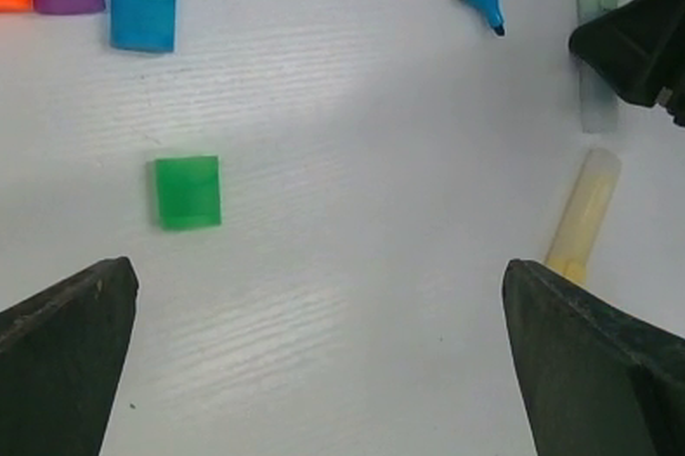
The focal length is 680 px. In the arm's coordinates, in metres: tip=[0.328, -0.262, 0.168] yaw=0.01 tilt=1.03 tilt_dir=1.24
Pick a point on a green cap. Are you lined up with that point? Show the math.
Green cap: at (188, 181)
Spot straight below the gripper: (153, 253)
Offset right in the picture ~ 0.011 m
Offset up in the picture ~ 0.031 m
Picture right, in the arm's axes = (cos(yaw), sin(yaw)) = (cos(0.01), sin(0.01)) = (1.000, 0.010)
Picture up, in the arm's axes = (-sin(yaw), cos(yaw)) = (-0.010, 1.000)
Move = offset right * picture right + offset up * picture up = 0.011 * (1.000, 0.010) + 0.031 * (-0.010, 1.000) = (0.011, 0.031) m
New position = tip + move = (0.328, -0.262) + (0.011, 0.031) = (0.339, -0.231) m
Distance to move = sqrt(0.011**2 + 0.031**2) = 0.033 m
Lined up (within 0.02 m)? 0.033 >= 0.02, so no
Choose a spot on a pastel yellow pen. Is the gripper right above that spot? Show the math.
Pastel yellow pen: at (600, 172)
Spot straight below the gripper: (153, 253)
Offset right in the picture ~ 0.263 m
Offset up in the picture ~ 0.044 m
Picture right, in the arm's axes = (cos(yaw), sin(yaw)) = (cos(0.01), sin(0.01)) = (1.000, 0.010)
Picture up, in the arm's axes = (-sin(yaw), cos(yaw)) = (-0.010, 1.000)
Move = offset right * picture right + offset up * picture up = 0.263 * (1.000, 0.010) + 0.044 * (-0.010, 1.000) = (0.263, 0.047) m
New position = tip + move = (0.328, -0.262) + (0.263, 0.047) = (0.591, -0.215) m
Distance to move = sqrt(0.263**2 + 0.047**2) = 0.267 m
Lined up (within 0.02 m)? 0.267 >= 0.02, so no
